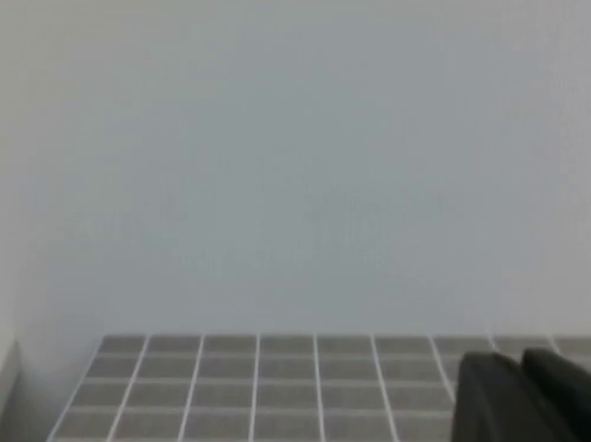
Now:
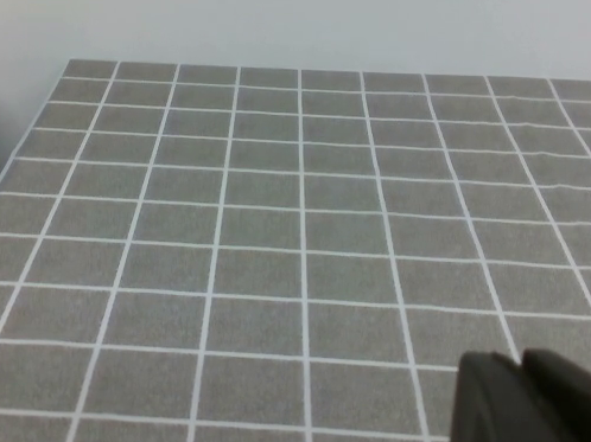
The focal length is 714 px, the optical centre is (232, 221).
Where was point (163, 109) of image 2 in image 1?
[190, 378]
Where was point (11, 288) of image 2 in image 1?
out of view
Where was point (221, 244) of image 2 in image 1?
out of view
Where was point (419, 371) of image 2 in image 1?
out of view
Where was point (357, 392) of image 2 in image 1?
out of view
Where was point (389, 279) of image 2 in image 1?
out of view
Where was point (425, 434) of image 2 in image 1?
out of view
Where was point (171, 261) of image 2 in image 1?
out of view
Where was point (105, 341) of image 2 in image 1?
out of view
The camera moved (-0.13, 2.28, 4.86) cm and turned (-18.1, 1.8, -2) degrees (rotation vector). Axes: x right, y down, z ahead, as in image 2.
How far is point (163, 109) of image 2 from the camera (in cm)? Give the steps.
Same point in image 1: (190, 378)
Lens distortion: small
Without the rotation = (190, 378) rotated by (18.1, -1.8, 2) degrees = (167, 148)
Disparity in y = 148 - 109 = 39 px
Pixels from centre = 148 - 221 = -73 px
Depth = (focal length × move down - pixels from centre × move ahead) / disparity = (714 × 2.28 - (-73) × 4.86) / 39 = (1627.92 - (-354.78)) / 39 = 1982.7 / 39 = 50.8 cm
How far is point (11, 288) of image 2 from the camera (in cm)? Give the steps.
Same point in image 1: out of view, so can't triangulate
Depth by eye ≈ 36.1 cm
